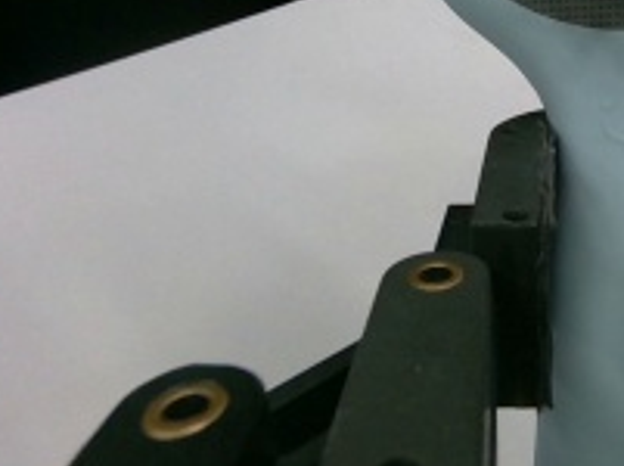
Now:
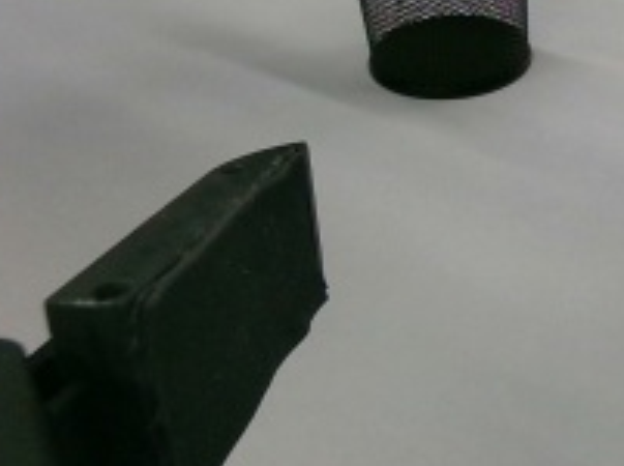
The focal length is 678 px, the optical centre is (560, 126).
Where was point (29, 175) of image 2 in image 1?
hidden
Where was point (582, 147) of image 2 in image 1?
out of view
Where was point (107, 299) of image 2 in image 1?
on the gripper
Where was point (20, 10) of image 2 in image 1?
[212, 132]
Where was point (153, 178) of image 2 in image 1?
hidden
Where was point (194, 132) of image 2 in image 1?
hidden
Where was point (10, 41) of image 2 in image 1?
[207, 179]
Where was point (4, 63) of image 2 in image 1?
[204, 214]
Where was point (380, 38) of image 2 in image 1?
hidden
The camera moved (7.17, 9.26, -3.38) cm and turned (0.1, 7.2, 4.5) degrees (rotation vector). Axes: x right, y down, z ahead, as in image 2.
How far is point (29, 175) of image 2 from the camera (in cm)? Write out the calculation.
Same point in image 1: hidden, so can't triangulate
Depth ≈ 26.5 cm
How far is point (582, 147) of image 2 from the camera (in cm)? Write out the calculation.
Same point in image 1: out of view, so can't triangulate
Depth ≈ 28.4 cm
